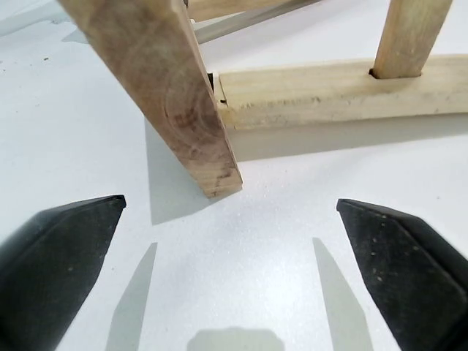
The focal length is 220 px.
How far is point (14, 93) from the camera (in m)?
0.23
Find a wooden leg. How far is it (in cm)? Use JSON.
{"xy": [143, 38], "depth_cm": 6.6}
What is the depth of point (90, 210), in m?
0.08
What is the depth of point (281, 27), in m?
0.24
